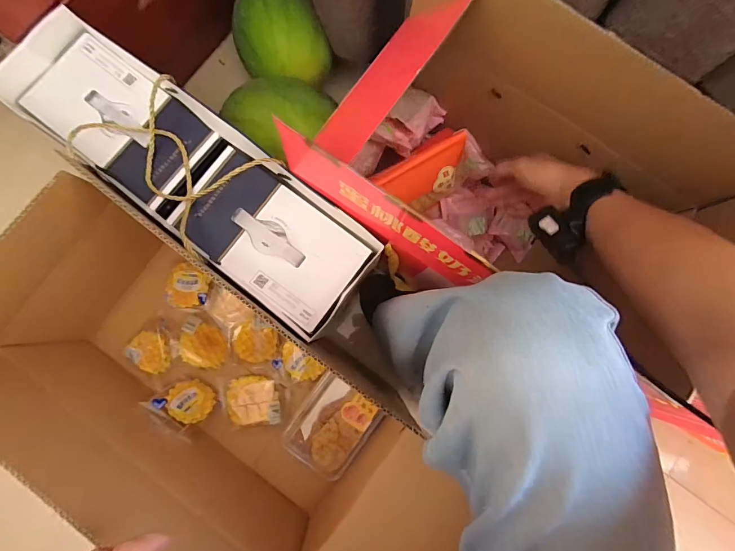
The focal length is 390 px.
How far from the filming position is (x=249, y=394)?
2.183ft

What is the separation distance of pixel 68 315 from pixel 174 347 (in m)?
0.17

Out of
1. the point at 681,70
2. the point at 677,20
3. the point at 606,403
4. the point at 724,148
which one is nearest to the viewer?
the point at 606,403

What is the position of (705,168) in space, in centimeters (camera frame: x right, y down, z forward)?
(38.4, -12.1, 44.1)

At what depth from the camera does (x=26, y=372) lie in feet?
1.77

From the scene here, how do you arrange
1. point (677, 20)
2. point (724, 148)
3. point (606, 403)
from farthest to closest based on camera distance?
point (724, 148) > point (677, 20) > point (606, 403)

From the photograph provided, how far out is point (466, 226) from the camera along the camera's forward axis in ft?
2.25

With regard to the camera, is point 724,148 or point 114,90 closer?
point 724,148

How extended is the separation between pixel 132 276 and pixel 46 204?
11.50 inches

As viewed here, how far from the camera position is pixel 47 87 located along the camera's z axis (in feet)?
1.68

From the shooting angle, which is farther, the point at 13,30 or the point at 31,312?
the point at 31,312

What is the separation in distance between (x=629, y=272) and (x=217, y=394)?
62.6cm

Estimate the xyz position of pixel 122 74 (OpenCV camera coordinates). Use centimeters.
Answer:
(-32.2, -26.4, 51.0)

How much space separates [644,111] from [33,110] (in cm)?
78.1

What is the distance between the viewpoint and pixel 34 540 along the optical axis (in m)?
0.82

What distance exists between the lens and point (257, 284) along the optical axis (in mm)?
482

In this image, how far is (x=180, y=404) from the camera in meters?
0.62

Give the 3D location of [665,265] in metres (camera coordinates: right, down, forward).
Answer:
(0.225, -0.007, 0.294)

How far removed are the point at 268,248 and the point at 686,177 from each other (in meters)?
0.51

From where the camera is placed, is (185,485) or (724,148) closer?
(724,148)

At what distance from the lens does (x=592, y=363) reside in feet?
0.69

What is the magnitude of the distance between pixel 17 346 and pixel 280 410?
0.39 m

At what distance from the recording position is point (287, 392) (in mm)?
671
